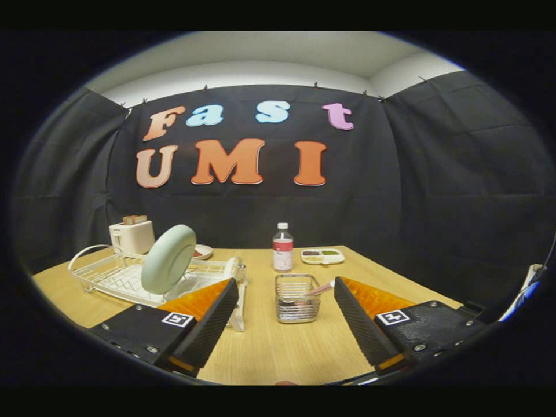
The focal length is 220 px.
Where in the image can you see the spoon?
[321, 289]

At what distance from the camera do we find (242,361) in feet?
0.684

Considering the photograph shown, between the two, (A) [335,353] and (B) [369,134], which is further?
(B) [369,134]

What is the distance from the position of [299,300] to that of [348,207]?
0.627m

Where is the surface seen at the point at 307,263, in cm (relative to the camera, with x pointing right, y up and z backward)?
(9.2, -16.7, -64.1)

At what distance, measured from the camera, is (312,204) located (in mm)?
862

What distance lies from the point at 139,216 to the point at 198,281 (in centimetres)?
49.1

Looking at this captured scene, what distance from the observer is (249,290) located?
1.487 feet

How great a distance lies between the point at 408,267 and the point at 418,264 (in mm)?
62

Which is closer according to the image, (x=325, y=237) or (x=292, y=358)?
(x=292, y=358)

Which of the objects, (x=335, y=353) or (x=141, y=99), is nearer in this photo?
(x=335, y=353)

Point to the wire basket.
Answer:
(297, 298)

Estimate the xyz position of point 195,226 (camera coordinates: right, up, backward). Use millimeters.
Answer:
(-349, -69, -866)

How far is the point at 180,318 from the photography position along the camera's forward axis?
3.08 inches

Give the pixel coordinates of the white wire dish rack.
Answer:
(108, 277)

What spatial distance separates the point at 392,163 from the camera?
0.857 metres

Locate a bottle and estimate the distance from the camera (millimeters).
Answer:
(282, 248), 574 millimeters

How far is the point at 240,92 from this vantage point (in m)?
0.876

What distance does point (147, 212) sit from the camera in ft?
2.854

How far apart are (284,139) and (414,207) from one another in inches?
25.39

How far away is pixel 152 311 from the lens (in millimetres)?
78
